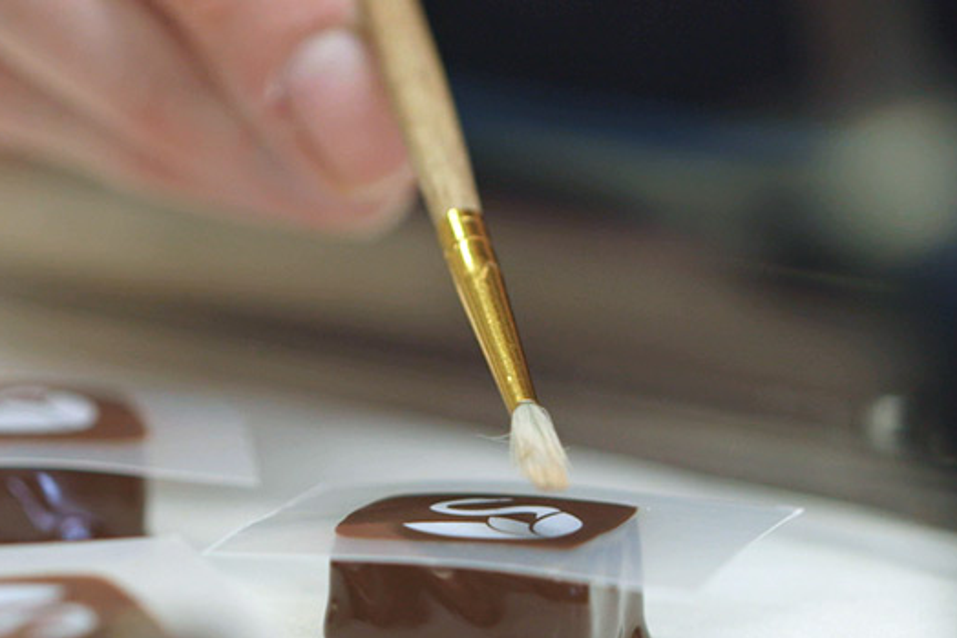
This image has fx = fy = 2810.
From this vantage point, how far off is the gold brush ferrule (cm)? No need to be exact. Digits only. 28
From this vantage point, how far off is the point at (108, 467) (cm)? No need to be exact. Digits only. 31
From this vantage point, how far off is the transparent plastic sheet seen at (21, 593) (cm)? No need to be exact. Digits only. 22
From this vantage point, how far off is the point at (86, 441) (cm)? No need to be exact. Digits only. 31
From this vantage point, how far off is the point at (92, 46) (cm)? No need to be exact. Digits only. 35
